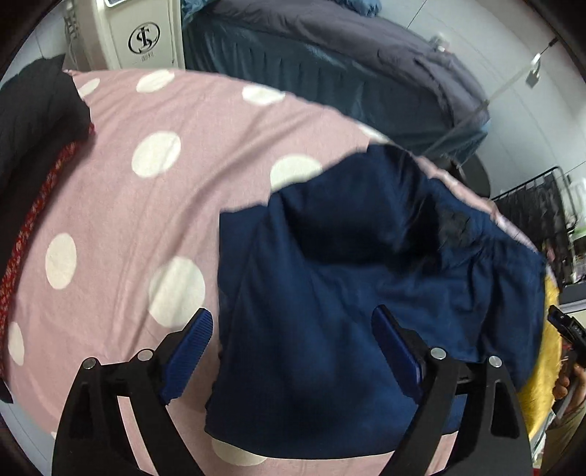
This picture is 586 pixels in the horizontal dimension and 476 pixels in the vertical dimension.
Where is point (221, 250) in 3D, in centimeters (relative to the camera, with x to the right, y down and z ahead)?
(-6.9, 0.5, 21.0)

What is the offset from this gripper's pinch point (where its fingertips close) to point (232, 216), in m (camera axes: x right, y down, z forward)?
(-0.059, -0.064, 0.088)

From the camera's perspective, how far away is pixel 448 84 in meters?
0.40

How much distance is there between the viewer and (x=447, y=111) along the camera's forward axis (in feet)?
1.51

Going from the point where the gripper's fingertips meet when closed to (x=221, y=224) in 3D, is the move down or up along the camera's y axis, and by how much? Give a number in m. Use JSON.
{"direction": "up", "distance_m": 0.056}

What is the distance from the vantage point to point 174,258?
211mm

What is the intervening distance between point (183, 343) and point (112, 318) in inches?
7.29

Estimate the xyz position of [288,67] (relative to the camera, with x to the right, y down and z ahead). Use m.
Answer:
(-0.012, -0.684, 0.663)

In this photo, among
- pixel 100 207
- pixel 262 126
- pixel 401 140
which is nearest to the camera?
pixel 100 207

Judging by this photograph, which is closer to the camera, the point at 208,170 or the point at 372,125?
the point at 208,170

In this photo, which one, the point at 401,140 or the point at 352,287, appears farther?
the point at 401,140

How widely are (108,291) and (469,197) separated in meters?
0.61

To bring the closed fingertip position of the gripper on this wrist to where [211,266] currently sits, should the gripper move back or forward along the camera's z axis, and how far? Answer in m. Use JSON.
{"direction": "forward", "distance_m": 0.087}

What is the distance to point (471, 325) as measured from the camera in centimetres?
22.6

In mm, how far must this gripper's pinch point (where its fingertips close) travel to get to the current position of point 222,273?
98

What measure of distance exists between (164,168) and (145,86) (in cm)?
21.6

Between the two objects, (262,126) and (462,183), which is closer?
(262,126)

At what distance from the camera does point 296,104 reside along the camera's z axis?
29.8 centimetres

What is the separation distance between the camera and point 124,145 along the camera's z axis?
22.6cm

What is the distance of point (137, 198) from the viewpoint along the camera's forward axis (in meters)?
0.22

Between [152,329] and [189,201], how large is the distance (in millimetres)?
145

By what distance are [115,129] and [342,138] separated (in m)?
0.35

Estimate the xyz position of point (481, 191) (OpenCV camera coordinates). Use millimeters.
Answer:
(880, -252, 747)

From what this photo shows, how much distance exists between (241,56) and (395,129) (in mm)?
759

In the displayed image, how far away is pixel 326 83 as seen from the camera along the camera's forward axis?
2.096ft

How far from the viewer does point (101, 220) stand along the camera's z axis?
7.85 inches

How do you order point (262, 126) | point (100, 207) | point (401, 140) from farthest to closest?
point (401, 140)
point (262, 126)
point (100, 207)
